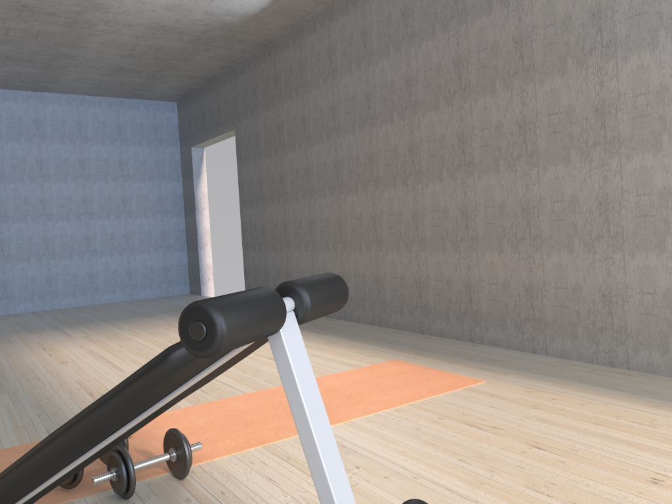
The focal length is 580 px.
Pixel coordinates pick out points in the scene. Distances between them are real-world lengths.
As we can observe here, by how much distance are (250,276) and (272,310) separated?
593 cm

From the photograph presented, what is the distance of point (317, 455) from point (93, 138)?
25.3ft

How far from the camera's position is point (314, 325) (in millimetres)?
5042

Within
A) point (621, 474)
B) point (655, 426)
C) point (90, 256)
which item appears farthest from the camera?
point (90, 256)

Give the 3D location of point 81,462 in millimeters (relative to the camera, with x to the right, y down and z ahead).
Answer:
(-575, 476, 1312)

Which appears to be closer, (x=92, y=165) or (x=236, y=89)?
(x=236, y=89)

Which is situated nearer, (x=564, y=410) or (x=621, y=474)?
(x=621, y=474)

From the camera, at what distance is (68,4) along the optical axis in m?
4.71

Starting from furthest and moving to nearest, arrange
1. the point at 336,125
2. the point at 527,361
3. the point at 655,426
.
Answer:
1. the point at 336,125
2. the point at 527,361
3. the point at 655,426

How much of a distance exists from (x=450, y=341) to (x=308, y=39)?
3.10m

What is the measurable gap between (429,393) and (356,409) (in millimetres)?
411

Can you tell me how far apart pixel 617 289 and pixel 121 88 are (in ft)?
21.2

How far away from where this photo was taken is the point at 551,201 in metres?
3.38

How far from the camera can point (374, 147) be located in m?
4.70

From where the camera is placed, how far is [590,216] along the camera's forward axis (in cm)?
318

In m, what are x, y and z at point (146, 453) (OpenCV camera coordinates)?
(-0.74, 0.79, 2.27)

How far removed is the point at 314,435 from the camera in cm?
96

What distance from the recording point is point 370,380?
3.15 m

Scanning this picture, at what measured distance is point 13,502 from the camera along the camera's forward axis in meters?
1.27

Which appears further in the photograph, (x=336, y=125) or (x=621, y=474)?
(x=336, y=125)

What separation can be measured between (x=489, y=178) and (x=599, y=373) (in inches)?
53.9

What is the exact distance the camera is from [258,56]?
6222 mm

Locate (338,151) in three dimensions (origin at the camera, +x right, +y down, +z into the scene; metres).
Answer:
(0.03, -0.88, 5.11)
